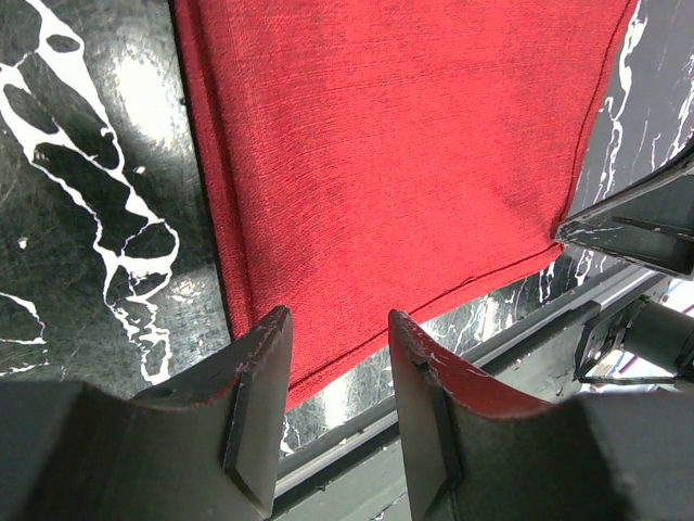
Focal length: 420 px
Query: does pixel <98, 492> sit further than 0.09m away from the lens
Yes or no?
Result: No
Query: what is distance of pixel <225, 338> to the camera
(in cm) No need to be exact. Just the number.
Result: 18
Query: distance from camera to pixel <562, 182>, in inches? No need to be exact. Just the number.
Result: 11
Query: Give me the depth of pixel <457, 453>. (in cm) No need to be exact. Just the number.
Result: 7
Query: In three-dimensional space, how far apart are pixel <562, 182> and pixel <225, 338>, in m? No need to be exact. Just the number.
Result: 0.23
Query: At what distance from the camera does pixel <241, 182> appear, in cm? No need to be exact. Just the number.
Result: 15
